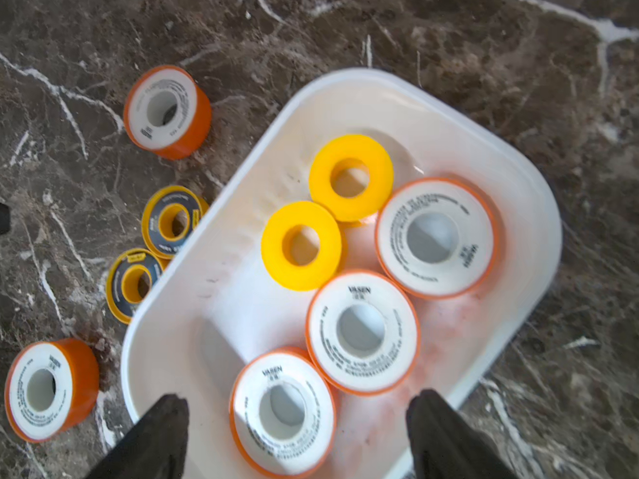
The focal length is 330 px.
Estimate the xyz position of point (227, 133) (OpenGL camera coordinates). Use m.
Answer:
(-0.081, 0.087, -0.277)

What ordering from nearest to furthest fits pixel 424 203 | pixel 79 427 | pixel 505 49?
pixel 424 203
pixel 505 49
pixel 79 427

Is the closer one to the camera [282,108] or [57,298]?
[282,108]

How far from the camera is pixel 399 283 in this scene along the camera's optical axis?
8.43 inches

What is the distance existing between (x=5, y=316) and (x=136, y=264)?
169 millimetres

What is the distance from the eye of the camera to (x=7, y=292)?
303 mm

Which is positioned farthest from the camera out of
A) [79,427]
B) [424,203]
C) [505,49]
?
[79,427]

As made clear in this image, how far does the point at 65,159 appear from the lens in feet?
1.01

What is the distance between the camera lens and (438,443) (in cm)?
8.2

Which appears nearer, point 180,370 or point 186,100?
point 180,370

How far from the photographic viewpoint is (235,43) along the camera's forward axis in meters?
0.28

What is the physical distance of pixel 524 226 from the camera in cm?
17.6

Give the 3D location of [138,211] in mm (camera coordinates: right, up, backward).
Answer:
(-165, 24, -285)

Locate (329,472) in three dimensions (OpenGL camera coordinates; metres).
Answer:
(0.005, -0.144, -0.226)

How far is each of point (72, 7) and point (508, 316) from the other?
483 mm

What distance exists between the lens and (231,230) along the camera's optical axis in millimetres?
222

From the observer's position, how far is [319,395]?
213mm

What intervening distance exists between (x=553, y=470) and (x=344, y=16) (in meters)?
0.33

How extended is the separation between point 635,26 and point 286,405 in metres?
0.33

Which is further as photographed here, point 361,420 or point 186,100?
point 186,100

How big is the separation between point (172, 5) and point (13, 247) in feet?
0.91

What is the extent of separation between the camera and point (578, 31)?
0.764 feet

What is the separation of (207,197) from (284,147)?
0.320ft
